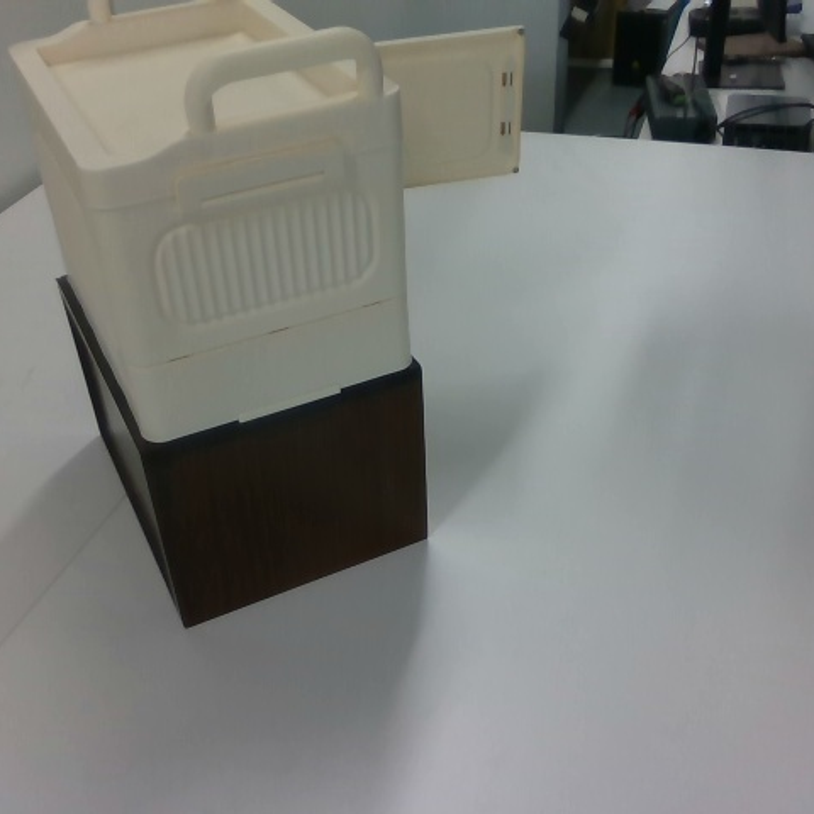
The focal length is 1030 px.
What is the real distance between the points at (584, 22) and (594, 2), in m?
0.039
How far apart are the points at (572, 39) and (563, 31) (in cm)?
1.4
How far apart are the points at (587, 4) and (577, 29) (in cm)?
3.7
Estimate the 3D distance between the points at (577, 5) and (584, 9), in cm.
0.8
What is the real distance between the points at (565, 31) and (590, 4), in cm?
4.8
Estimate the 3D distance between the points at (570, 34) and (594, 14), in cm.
9.9
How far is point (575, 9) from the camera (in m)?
1.100
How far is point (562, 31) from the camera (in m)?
1.124
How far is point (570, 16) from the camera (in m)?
1.112
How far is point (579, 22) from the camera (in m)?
1.106
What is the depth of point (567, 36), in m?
1.125
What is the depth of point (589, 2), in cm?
107.5
